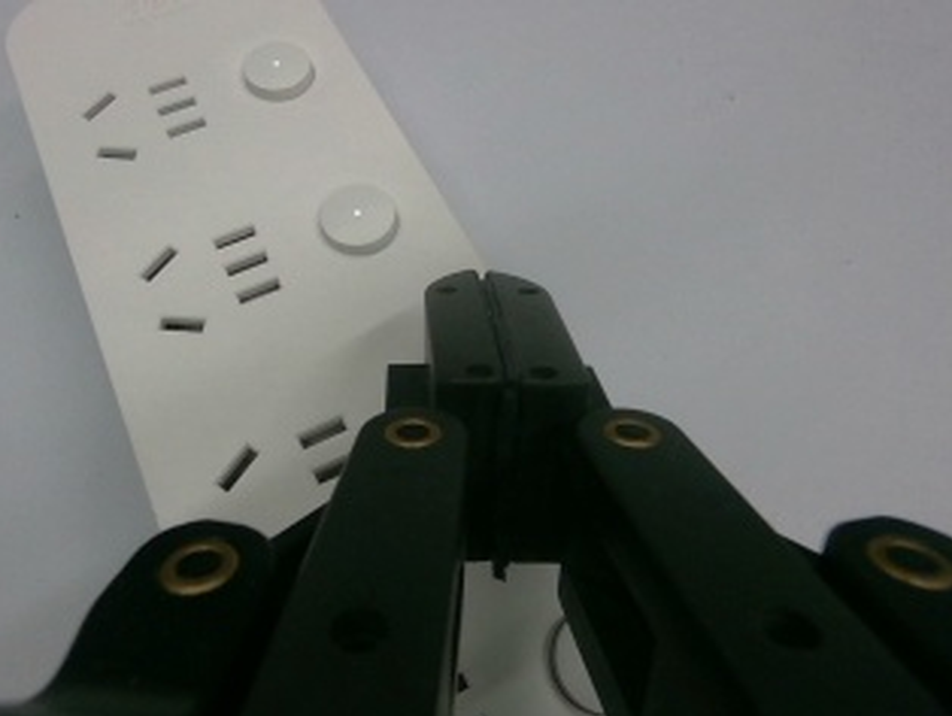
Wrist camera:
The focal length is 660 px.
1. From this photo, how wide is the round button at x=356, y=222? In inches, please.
0.6 inches.
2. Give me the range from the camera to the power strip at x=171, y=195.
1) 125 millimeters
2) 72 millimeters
1
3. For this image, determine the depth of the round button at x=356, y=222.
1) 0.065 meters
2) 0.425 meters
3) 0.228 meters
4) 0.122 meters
4
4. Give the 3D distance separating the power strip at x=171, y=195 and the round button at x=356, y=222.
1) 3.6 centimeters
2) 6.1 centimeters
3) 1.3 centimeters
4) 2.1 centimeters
1
